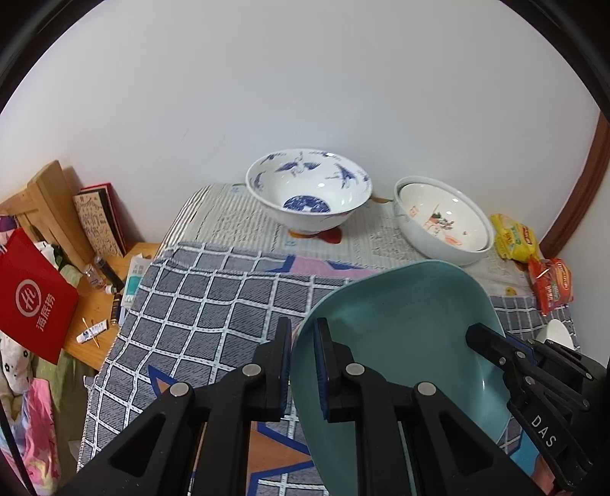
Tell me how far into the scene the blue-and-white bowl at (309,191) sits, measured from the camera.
396 millimeters.
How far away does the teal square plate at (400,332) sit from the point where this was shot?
139 millimeters.
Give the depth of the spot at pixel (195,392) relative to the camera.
70 millimeters.
